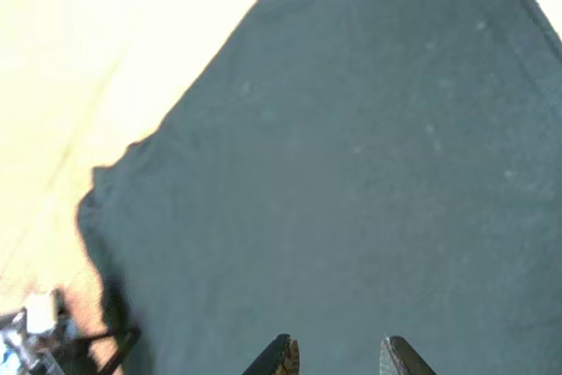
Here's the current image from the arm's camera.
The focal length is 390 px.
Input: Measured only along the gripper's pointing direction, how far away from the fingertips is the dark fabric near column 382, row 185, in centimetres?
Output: 19.8 cm.
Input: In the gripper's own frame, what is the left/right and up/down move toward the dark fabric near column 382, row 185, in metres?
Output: 0.032 m right, 0.029 m down.
